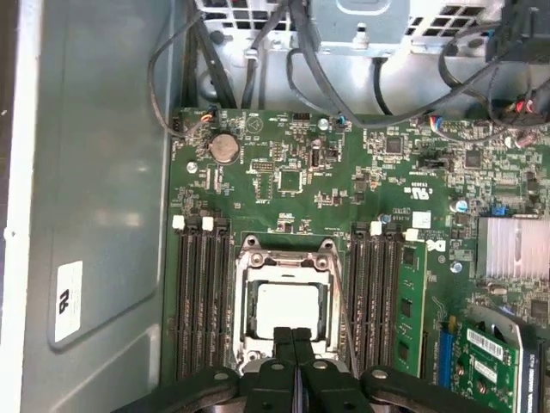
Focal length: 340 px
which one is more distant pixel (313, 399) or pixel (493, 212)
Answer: pixel (493, 212)
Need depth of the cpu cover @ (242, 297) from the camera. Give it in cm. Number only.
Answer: 24.7
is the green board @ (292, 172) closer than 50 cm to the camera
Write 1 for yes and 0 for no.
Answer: 1
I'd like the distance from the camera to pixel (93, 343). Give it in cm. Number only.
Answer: 16.2
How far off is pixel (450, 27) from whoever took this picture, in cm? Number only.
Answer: 24.0
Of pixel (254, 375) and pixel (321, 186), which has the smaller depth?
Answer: pixel (254, 375)
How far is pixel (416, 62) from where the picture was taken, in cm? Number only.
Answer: 26.2
